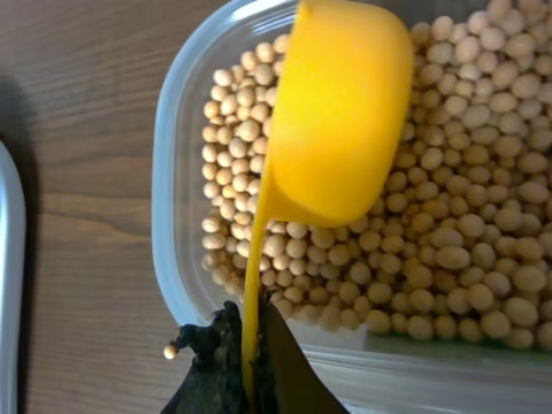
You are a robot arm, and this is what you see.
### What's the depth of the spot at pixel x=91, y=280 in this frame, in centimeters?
Approx. 21.1 cm.

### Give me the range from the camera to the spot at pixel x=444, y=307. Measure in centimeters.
Approx. 10.8 cm.

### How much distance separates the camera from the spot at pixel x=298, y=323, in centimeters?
Approx. 12.1 cm.

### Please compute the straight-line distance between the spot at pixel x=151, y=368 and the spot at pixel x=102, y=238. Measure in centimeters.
Approx. 7.9 cm.

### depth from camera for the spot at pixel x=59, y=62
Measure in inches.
Approx. 9.4 in.

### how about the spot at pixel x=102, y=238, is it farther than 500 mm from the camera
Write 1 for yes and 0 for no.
0

